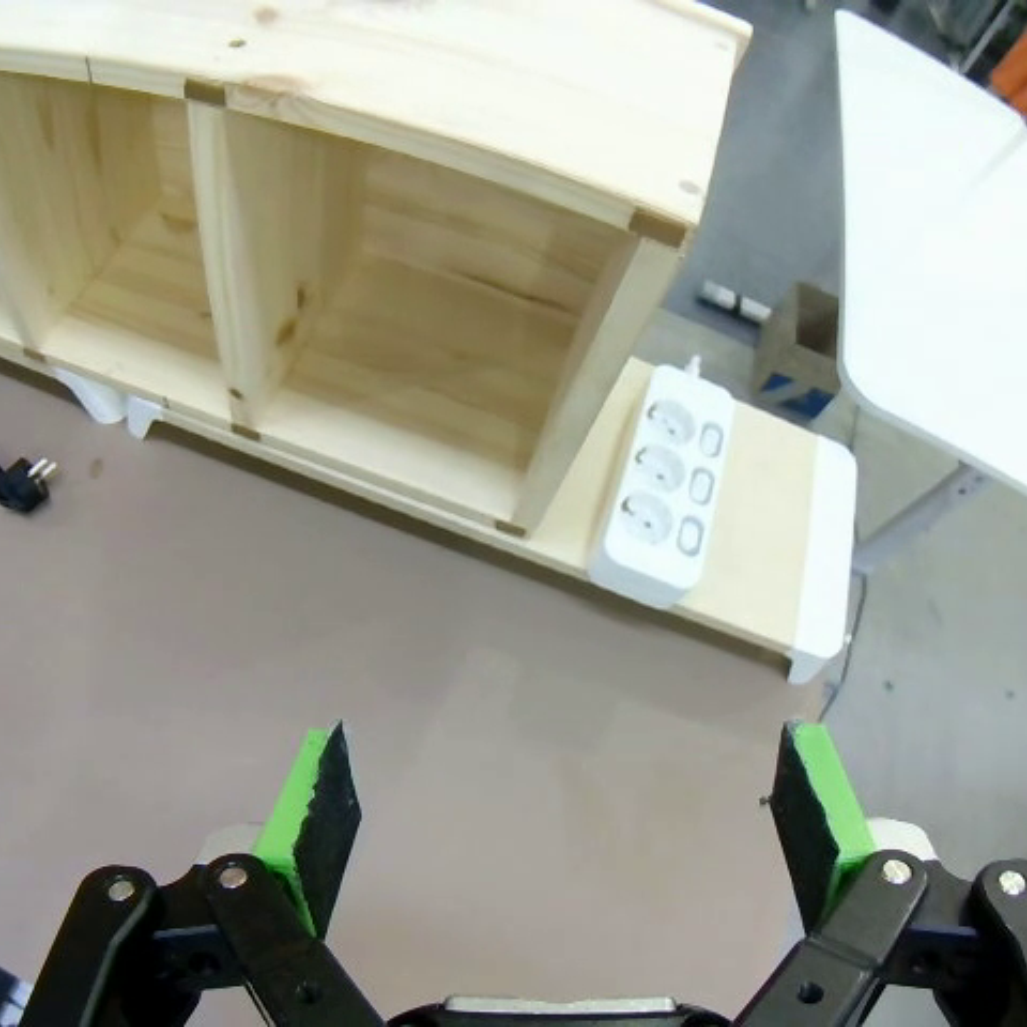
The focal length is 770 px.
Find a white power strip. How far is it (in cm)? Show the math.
Position in the image: (660, 523)
Endpoints: (624, 465), (717, 496)
Apparent size = √((717 − 624)² + (496 − 465)²) = 98 px
Actual size ≈ 6.9 cm
Depth = focal length × actual size ÷ apparent size = 770 × 6.9 ÷ 98 = 54.2 cm
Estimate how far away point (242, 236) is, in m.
0.344
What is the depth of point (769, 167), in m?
2.457
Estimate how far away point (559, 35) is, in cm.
30.5
